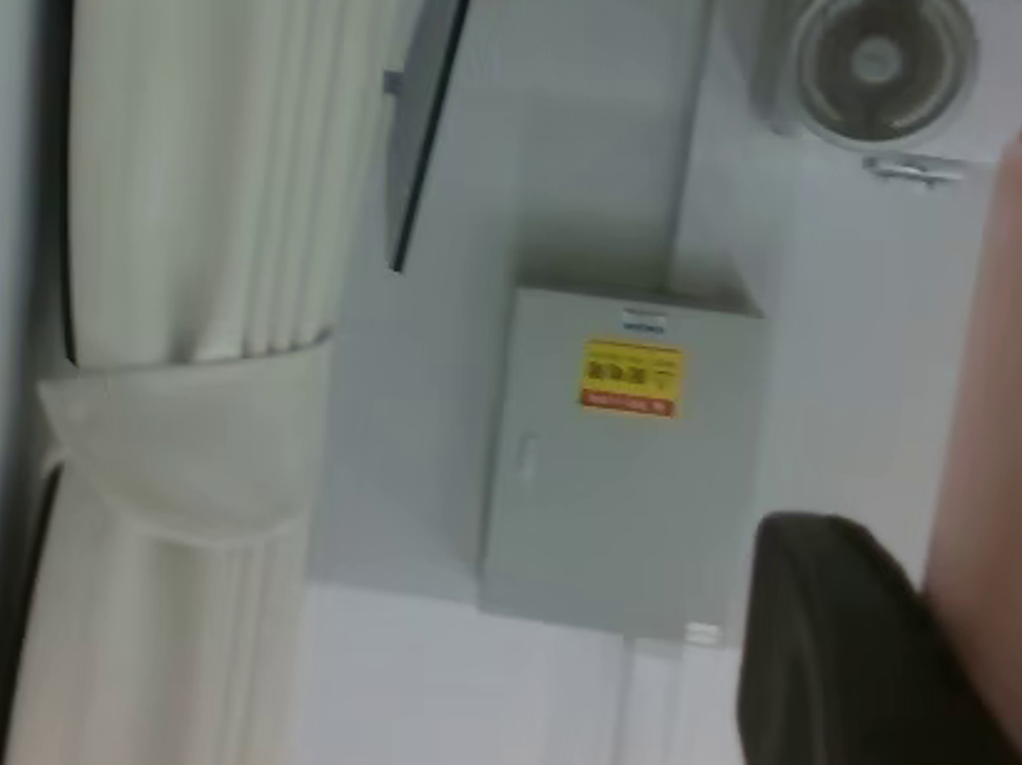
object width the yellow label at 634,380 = 0.28 m.
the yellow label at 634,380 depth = 4.33 m.
